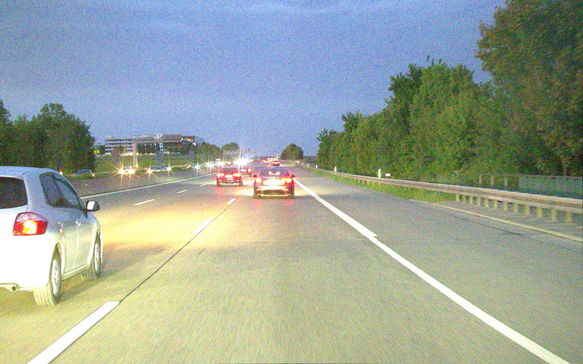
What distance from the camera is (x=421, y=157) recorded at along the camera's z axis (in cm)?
7060

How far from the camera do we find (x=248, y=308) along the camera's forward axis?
36.6 feet

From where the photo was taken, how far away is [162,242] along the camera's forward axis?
1992 cm

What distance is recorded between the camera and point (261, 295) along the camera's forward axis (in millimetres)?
12248

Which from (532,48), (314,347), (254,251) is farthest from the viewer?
(532,48)

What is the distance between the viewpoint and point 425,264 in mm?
15911

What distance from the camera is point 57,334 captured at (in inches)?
370

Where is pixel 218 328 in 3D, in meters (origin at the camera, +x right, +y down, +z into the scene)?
(-0.67, 1.42, 9.85)

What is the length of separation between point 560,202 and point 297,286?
41.2ft

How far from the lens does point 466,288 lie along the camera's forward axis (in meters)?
12.9

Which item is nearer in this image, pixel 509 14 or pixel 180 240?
pixel 180 240

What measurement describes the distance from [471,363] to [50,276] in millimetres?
4622

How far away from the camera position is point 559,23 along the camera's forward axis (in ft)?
129

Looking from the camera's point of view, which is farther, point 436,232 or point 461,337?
point 436,232

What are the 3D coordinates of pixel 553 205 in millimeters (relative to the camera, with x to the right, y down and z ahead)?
(6250, 651, 24645)

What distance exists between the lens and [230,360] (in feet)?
26.9

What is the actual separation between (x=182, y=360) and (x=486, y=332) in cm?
290

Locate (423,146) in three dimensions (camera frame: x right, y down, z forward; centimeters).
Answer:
(855, -202, 6646)

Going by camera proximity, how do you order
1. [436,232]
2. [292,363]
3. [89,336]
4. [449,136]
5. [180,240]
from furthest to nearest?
[449,136] > [436,232] > [180,240] > [89,336] > [292,363]

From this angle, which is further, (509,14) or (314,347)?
(509,14)

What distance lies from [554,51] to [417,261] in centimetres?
2519

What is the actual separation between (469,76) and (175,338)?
188ft

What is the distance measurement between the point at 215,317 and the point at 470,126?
154 feet
